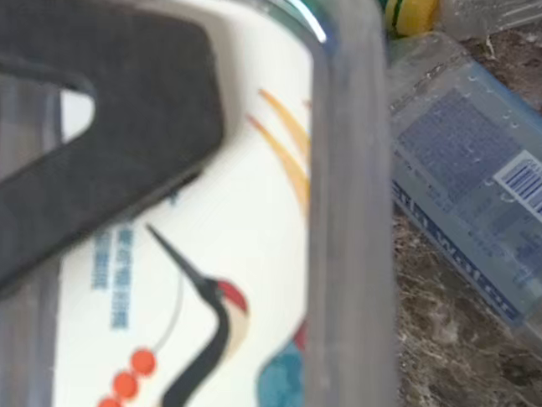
What's the 3D distance the tea bottle @ x=209, y=206 to pixel x=4, y=336? Round it. Tell me briefly.
My estimate is 3 centimeters.
From the camera's point of view, is the tea bottle @ x=209, y=206 or pixel x=458, y=396 farther away? Tell me briefly.
Probably pixel x=458, y=396.
Which one is more in the foreground, pixel x=439, y=338 or pixel x=90, y=337? Tell me briefly.
Pixel x=90, y=337, by the look of it.
